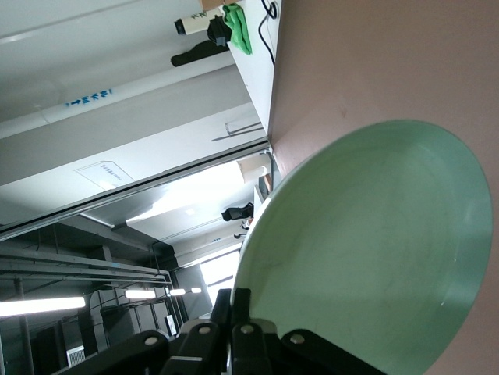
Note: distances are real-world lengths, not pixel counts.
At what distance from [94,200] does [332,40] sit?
1.188 meters

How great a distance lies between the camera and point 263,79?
993mm

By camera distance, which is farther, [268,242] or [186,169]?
[186,169]

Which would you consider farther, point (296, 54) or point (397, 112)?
point (296, 54)

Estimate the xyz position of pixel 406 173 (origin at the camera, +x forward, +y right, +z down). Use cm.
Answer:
(17.2, 8.9, -1.0)

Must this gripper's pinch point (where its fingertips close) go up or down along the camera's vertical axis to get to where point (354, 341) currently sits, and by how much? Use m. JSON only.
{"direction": "down", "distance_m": 0.039}

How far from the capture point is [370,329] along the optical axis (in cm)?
20.5

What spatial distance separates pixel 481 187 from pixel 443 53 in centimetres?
18.4

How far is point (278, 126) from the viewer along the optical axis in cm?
100.4

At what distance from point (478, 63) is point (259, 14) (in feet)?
2.249

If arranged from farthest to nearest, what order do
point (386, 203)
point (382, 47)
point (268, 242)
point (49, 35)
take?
point (49, 35), point (382, 47), point (386, 203), point (268, 242)

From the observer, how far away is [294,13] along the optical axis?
58.2 cm

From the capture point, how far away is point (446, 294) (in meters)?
0.204

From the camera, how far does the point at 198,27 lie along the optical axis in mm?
1353

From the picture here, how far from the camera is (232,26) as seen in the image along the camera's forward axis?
105.2cm

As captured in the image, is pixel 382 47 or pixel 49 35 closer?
pixel 382 47

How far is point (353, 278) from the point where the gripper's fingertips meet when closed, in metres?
0.080

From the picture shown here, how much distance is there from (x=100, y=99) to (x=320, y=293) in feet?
9.412

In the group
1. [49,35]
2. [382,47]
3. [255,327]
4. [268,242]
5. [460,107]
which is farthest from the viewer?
[49,35]

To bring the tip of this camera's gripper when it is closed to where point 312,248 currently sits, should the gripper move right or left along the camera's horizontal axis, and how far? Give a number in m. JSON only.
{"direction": "right", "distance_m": 0.046}

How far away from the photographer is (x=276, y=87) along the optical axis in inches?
34.57

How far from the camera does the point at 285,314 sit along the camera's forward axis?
0.177 metres

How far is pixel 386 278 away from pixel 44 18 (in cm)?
264.2

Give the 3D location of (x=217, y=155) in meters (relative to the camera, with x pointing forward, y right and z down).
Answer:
(1.262, -0.145, -0.146)

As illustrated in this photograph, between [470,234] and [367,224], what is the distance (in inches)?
2.74

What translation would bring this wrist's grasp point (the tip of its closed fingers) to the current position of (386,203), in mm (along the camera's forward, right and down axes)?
(14, 91, -55)

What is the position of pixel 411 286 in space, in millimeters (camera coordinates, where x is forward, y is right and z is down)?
(203, 108, 65)
